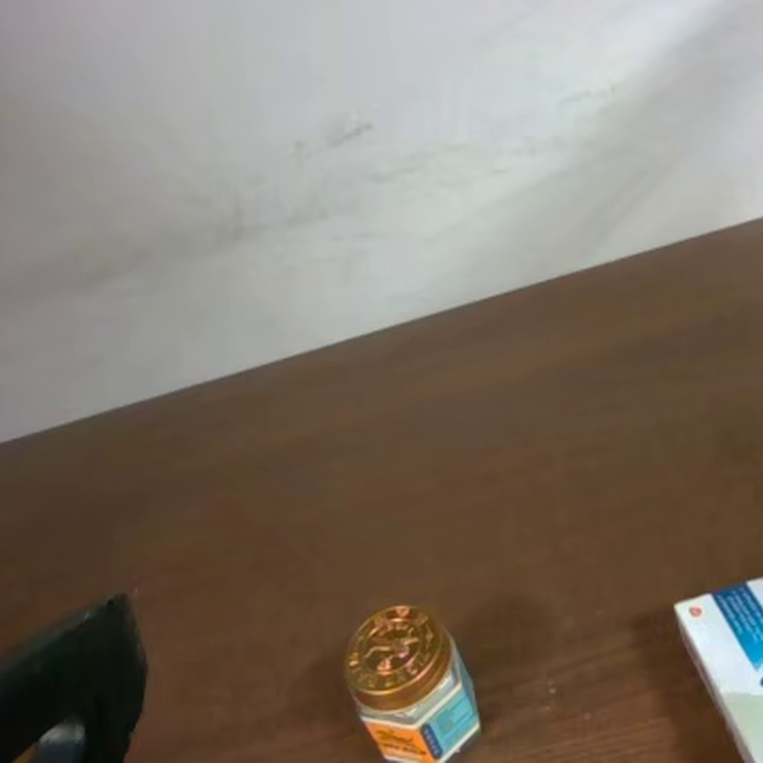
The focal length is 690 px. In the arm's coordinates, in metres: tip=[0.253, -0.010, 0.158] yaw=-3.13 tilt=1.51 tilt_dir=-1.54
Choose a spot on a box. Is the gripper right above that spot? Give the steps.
Box: at (744, 624)
Going straight down, the gripper lands: below the image
Gap right in the image ≈ 0.060 m
Gap up in the image ≈ 0.105 m
Image right, in the arm's axes = (cos(yaw), sin(yaw)) = (cos(-3.13), sin(-3.13)) = (-1.000, -0.012)
Image up, in the arm's axes = (-sin(yaw), cos(yaw)) = (0.012, -1.000)
Move = gap right × image right + gap up × image up = 0.060 × (-1.000, -0.012) + 0.105 × (0.012, -1.000) = (-0.059, -0.106) m
Goal = tip + move = (0.253, -0.010) + (-0.059, -0.106) = (0.194, -0.116) m
Distance to move = √((-0.059)² + (-0.106)²) = 0.121 m
Lined up (within 0.02 m)? 0.121 ≥ 0.02, so no
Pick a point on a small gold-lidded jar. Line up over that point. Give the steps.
Small gold-lidded jar: at (410, 687)
Going straight down, the gripper lands: below the image
Gap right in the image ≈ -0.058 m
Gap up in the image ≈ 0.087 m
Image right, in the arm's axes = (cos(yaw), sin(yaw)) = (cos(-3.13), sin(-3.13)) = (-1.000, -0.012)
Image up, in the arm's axes = (-sin(yaw), cos(yaw)) = (0.012, -1.000)
Move = gap right × image right + gap up × image up = -0.058 × (-1.000, -0.012) + 0.087 × (0.012, -1.000) = (0.059, -0.086) m
Goal = tip + move = (0.253, -0.010) + (0.059, -0.086) = (0.312, -0.096) m
Distance to move = √(0.059² + (-0.086)²) = 0.104 m
Lined up already (within 0.02 m)? 0.104 ≥ 0.02, so no
